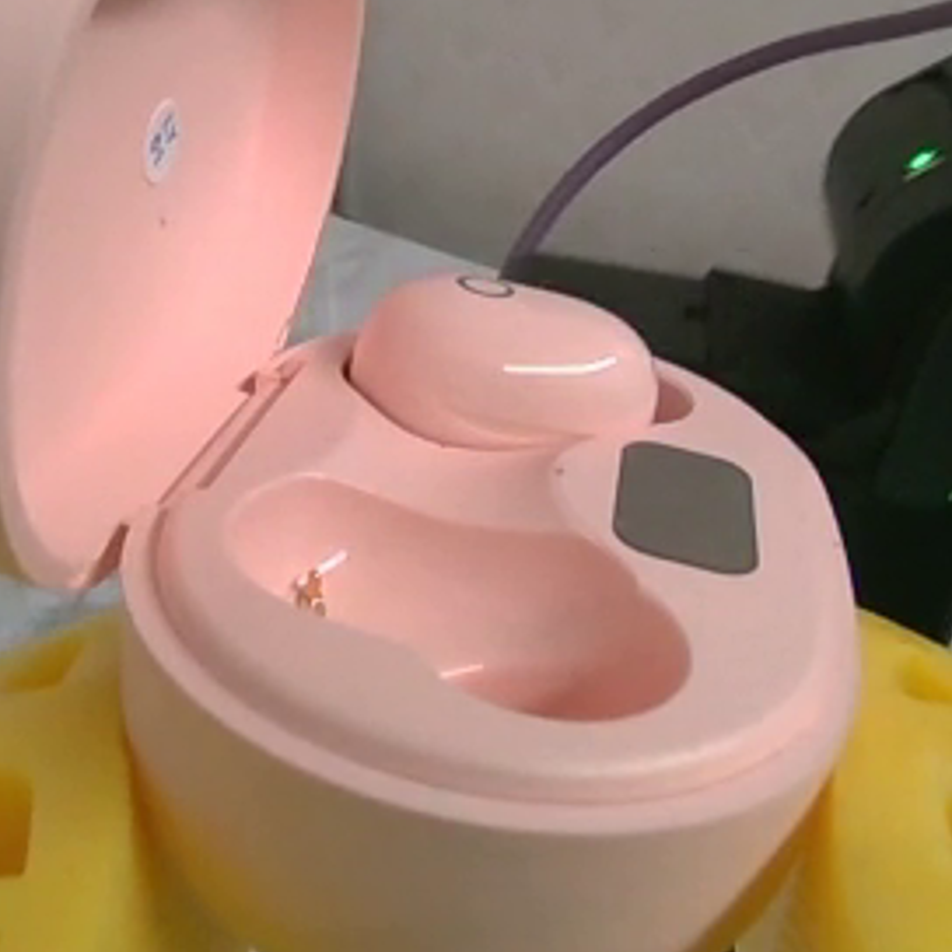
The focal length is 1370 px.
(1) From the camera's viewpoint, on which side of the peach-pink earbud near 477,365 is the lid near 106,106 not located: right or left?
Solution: right
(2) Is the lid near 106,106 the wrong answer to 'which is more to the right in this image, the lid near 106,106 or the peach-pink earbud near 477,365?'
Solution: yes
